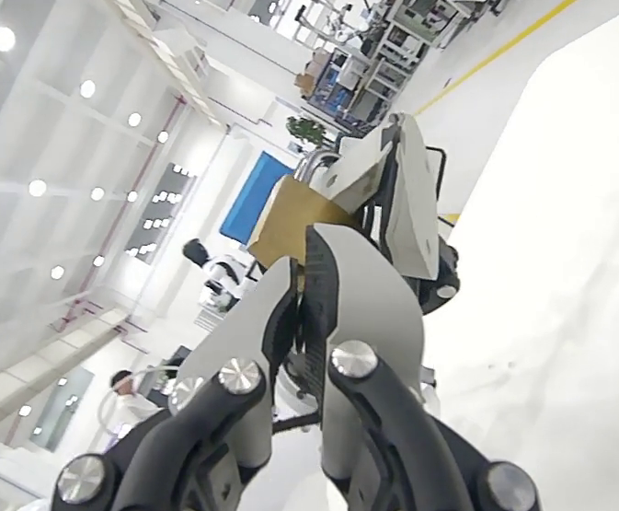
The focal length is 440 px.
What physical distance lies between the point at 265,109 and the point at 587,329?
6.657 metres

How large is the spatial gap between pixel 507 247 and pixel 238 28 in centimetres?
555.2

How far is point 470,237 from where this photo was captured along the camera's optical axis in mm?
519

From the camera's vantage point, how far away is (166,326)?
21.856 feet

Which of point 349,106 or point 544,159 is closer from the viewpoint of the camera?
point 544,159

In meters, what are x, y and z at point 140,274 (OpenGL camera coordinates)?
(-2.552, -0.272, -6.615)

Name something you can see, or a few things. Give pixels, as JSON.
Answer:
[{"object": "lock", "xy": [295, 220]}]

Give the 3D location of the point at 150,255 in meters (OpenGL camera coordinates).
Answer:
(-2.387, 0.027, -6.608)

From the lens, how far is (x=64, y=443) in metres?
6.394

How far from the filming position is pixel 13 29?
3.383 metres

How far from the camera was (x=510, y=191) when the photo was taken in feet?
1.563

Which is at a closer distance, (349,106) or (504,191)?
(504,191)

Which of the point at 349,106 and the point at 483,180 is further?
the point at 349,106

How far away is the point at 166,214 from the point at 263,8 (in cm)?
342.4

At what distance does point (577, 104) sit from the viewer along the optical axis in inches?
16.73

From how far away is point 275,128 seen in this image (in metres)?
6.592

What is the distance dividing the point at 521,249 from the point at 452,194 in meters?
2.478

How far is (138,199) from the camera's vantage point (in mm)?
6546
